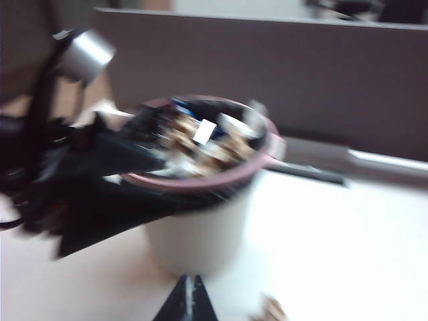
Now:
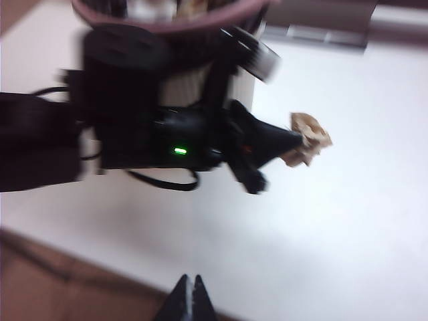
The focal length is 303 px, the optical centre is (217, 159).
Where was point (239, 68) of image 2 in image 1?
moved
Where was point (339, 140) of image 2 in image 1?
[334, 273]
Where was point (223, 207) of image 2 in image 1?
out of view
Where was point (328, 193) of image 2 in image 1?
out of view
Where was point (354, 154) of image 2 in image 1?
[349, 289]
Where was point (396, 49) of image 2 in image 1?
[378, 186]
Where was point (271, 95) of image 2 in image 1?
[269, 223]
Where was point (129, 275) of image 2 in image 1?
out of view
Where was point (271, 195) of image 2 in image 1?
out of view
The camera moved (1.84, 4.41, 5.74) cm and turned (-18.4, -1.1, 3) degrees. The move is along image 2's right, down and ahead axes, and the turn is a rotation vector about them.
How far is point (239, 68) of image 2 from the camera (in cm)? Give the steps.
Match in image 1: it moved, so can't triangulate
Depth by eye ≈ 24.2 cm
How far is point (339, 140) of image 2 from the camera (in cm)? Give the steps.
Match in image 1: (334, 273)
Lens distortion: small
Corrected for the turn = (334, 273) rotated by (18.4, 1.1, -3) degrees = (336, 165)
Shift in y = 165 − 140 = 25 px
Pixels from centre = 165 − 159 = 6 px
Depth = (focal length × move down − pixels from centre × move ahead) ÷ shift = (303 × 4.41 − 6 × 5.74) ÷ 25 = (1336.23 − 34.44) ÷ 25 = 1301.79 ÷ 25 = 52.1 cm
